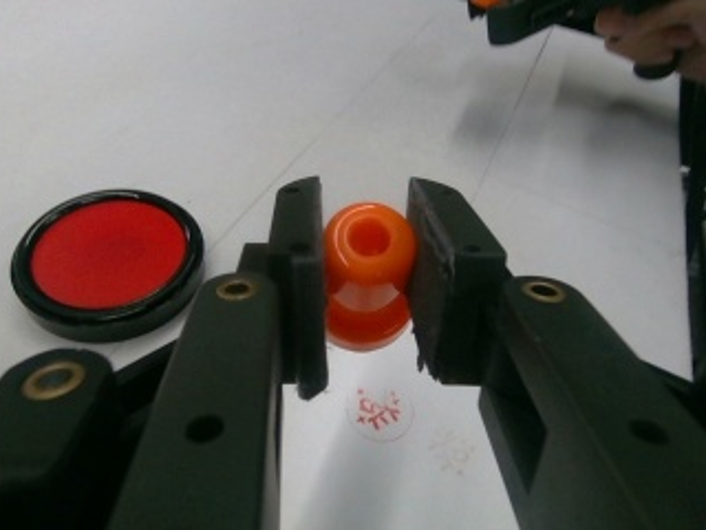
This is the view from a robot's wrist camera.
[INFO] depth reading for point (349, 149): 26.5 centimeters.
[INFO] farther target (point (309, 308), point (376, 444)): Point (376, 444).
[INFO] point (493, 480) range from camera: 15.7 centimeters.
